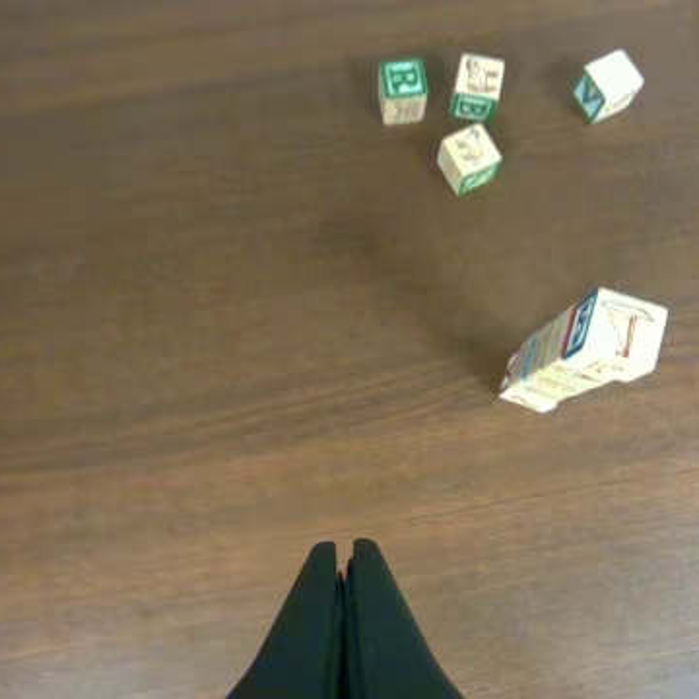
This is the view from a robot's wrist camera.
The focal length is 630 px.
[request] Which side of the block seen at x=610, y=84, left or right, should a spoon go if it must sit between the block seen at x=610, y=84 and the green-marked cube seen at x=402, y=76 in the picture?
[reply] left
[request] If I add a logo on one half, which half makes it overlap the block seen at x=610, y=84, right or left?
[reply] right
